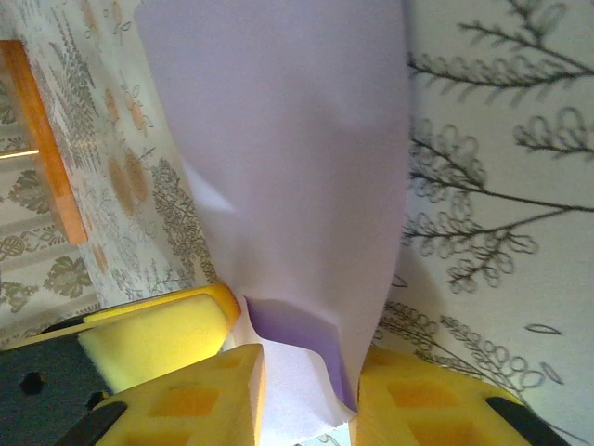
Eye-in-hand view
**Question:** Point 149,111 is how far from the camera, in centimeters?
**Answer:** Approx. 15.7cm

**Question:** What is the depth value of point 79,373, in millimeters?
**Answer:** Approx. 92mm

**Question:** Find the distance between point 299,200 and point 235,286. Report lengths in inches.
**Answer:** Approx. 2.3in

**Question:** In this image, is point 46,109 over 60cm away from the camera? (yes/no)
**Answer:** No

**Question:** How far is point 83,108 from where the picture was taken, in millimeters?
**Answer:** Approx. 244mm

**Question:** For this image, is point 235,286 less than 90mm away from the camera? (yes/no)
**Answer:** No

